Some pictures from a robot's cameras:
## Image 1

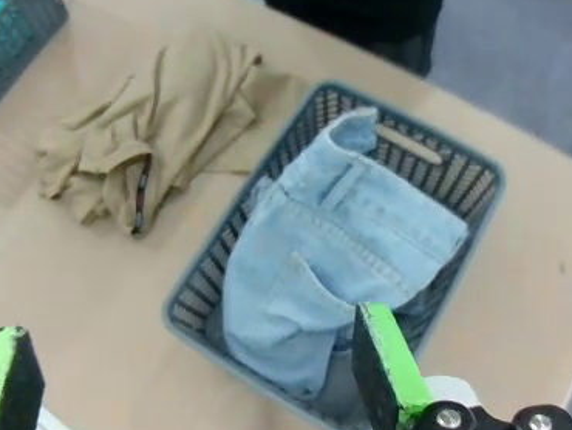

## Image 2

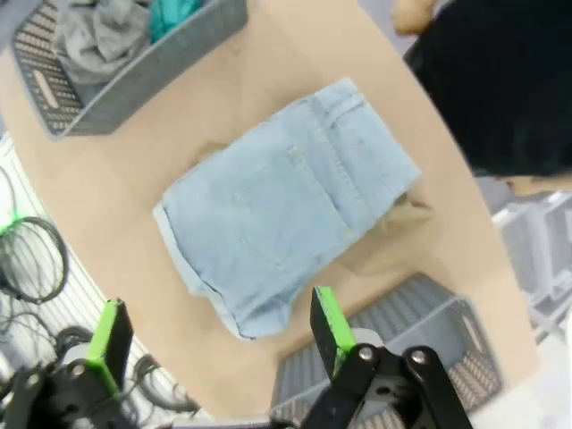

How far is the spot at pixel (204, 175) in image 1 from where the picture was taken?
Around 0.666 metres.

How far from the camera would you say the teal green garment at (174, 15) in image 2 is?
Around 0.288 metres.

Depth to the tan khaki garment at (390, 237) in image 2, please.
Around 0.386 metres.

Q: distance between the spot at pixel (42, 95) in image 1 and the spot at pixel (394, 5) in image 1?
Around 0.512 metres.

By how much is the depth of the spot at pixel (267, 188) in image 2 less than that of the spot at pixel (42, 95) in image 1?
0.424 metres.

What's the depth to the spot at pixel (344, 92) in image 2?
Around 0.299 metres.

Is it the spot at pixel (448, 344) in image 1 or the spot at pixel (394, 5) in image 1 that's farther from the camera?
The spot at pixel (394, 5) in image 1.

